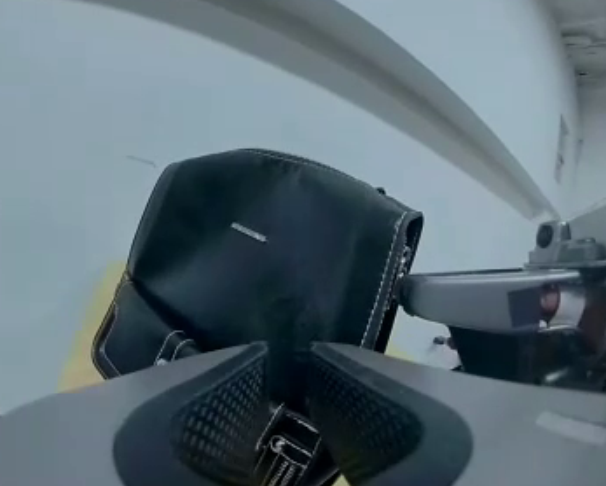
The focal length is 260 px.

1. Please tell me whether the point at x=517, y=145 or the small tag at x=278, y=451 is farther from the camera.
point at x=517, y=145
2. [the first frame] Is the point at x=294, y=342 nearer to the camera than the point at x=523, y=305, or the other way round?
point at x=523, y=305
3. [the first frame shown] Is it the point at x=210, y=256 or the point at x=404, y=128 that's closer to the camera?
point at x=210, y=256
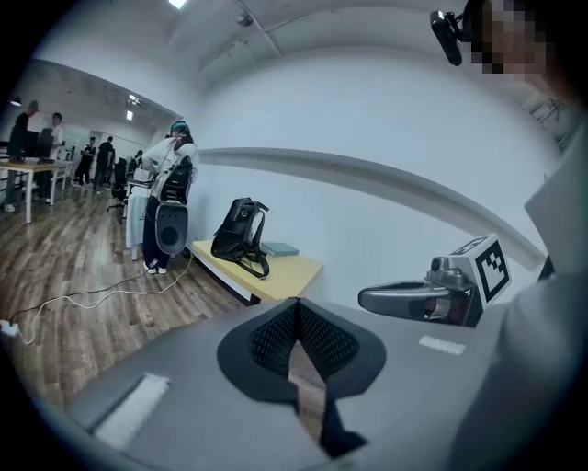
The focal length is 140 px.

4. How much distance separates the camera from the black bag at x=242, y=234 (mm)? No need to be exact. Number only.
579
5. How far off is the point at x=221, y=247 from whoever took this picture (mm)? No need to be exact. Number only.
569
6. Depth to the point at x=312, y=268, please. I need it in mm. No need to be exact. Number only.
838
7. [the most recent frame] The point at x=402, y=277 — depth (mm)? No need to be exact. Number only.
770
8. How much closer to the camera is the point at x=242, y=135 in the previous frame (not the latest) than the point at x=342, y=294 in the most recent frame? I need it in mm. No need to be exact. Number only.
313
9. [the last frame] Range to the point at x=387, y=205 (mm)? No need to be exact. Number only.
811
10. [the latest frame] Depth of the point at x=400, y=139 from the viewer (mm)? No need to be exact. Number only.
650
